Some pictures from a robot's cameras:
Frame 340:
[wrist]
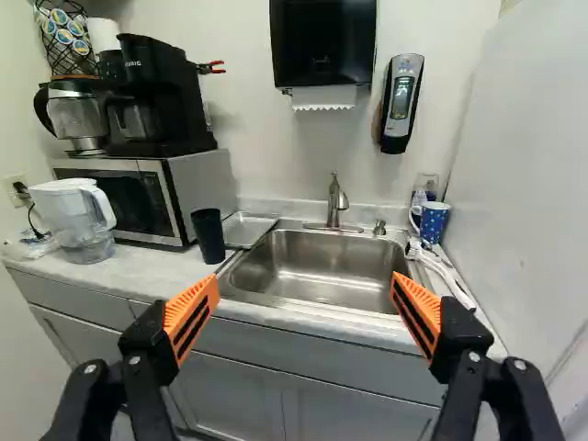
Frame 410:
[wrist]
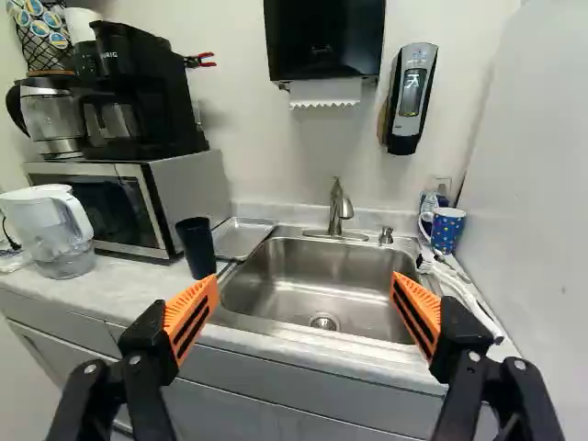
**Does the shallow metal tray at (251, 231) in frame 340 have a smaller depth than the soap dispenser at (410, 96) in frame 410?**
No

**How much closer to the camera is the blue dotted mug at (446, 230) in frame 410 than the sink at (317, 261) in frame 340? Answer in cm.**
26.6

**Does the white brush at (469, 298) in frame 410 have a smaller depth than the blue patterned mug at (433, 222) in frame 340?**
Yes

